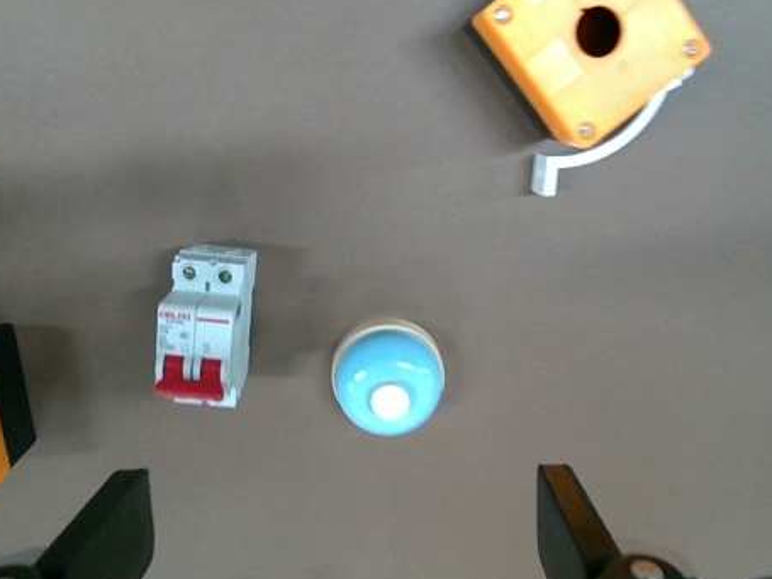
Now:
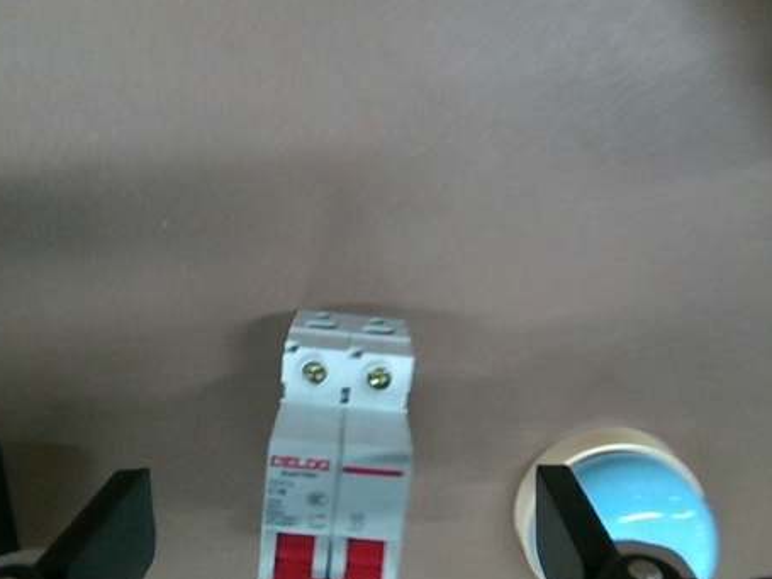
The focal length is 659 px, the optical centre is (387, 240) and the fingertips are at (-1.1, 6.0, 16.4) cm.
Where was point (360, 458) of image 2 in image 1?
[206, 313]
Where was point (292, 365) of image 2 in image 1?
[177, 269]
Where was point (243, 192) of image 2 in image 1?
[158, 173]
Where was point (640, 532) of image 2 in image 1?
[394, 377]
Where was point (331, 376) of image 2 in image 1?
[199, 275]
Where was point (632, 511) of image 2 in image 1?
[391, 364]
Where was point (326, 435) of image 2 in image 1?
[190, 302]
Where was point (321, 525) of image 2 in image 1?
[187, 349]
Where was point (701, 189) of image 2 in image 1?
[435, 171]
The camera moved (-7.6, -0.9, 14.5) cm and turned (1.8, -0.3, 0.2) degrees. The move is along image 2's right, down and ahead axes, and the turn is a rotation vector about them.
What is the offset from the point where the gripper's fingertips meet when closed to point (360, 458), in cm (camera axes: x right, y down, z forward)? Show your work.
In image 1: (206, 313)
Lens distortion: small
Corrected for the turn = (206, 313) rotated by (-1.8, 0.3, -0.2) degrees = (209, 335)
Parallax in x = 209 - 360 = -151 px
Pixels from centre = 209 - 387 = -178 px
Depth = (focal length · move right - pixels from centre · move ahead) / parallax = (659 · (-7.6) - (-178) · 14.5) / (-151) = (-5008.4 - (-2581)) / (-151) = -2427.4 / (-151) = 16.1 cm
Right of the camera = (x - centre x) · depth / focal length = (360 - 387) · 16.1 / 659 = -0.7 cm
Down from the camera = (y - centre y) · depth / focal length = (458 - 240) · 16.1 / 659 = 5.3 cm
Offset = (right, down, depth) - fingertips = (-0.7, 5.3, 16.1) - (-1.1, 6.0, 16.4) = (0.4, -0.7, -0.3) cm
Between the fingers? yes
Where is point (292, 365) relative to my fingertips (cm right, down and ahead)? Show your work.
In image 1: (177, 269)
Lens distortion: small
Corrected for the turn = (177, 269) rotated by (-1.8, 0.3, -0.2) degrees = (181, 290)
Parallax in x = 181 - 292 = -111 px
Pixels from centre = 181 - 387 = -206 px
Depth = (focal length · move right - pixels from centre · move ahead) / parallax = (659 · (-7.6) - (-206) · 14.5) / (-111) = (-5008.4 - (-2987)) / (-111) = -2021.4 / (-111) = 18.2 cm
Right of the camera = (x - centre x) · depth / focal length = (292 - 387) · 18.2 / 659 = -2.6 cm
Down from the camera = (y - centre y) · depth / focal length = (365 - 240) · 18.2 / 659 = 3.5 cm
Offset = (right, down, depth) - fingertips = (-2.6, 3.5, 18.2) - (-1.1, 6.0, 16.4) = (-1.5, -2.5, 1.8) cm
Between the fingers? no
